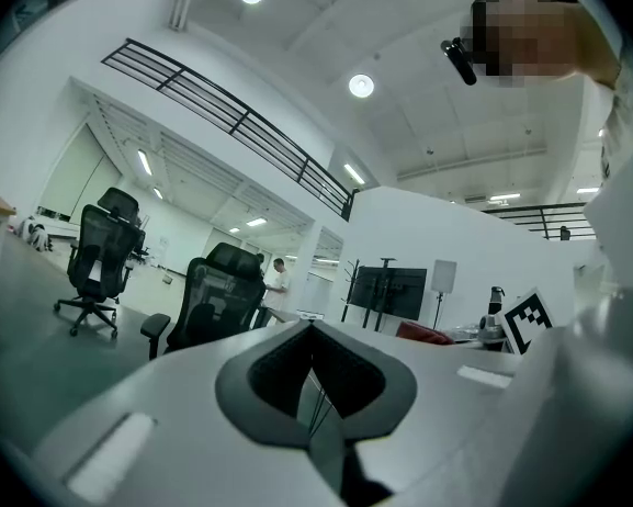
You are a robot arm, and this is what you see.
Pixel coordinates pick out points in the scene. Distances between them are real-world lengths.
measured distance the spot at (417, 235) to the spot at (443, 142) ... 13ft
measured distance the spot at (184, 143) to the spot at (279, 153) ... 5ft
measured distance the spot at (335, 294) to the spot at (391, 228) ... 6ft
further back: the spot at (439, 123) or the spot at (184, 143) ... the spot at (439, 123)
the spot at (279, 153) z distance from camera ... 9ft
